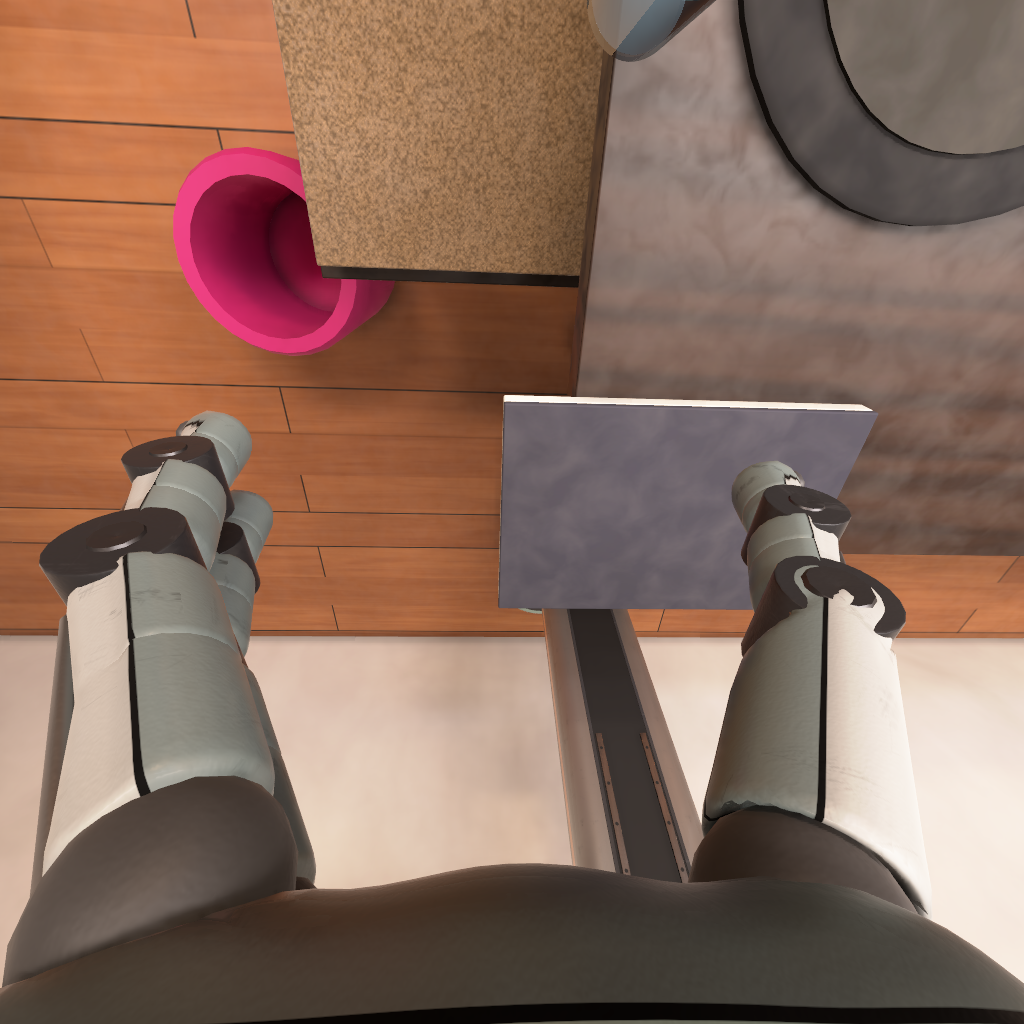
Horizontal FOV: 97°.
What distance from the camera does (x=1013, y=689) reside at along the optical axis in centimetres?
159.4

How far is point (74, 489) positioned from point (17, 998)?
1.809m

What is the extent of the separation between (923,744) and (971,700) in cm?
33.7

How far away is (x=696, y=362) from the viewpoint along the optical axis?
1.398 ft

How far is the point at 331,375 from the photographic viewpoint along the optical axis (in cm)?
117.0

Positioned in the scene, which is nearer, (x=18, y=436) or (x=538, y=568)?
(x=538, y=568)

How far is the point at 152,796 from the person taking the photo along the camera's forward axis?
3.8 centimetres

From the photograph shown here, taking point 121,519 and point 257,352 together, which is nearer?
point 121,519

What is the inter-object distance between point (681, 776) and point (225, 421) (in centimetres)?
88.6

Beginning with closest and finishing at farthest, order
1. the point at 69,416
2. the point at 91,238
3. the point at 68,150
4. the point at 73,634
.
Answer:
1. the point at 73,634
2. the point at 68,150
3. the point at 91,238
4. the point at 69,416

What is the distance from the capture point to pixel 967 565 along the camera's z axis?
5.207 feet

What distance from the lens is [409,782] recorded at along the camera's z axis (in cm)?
125.5

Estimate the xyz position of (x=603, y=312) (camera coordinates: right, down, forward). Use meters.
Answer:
(0.081, -0.177, 0.400)

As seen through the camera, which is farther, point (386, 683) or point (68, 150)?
point (386, 683)

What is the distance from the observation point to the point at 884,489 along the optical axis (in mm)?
509

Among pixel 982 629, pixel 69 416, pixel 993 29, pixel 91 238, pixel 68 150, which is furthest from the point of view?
pixel 982 629

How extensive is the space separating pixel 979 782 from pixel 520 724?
1.345 meters

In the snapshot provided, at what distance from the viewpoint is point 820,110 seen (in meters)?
0.320

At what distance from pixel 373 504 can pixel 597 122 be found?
1170 millimetres

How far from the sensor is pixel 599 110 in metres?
0.354

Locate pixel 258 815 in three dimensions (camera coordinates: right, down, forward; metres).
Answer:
(-0.022, 0.027, 0.040)

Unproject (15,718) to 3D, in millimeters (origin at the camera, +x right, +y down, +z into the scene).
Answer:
(-1508, 627, 1370)

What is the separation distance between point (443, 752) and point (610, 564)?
3.555ft
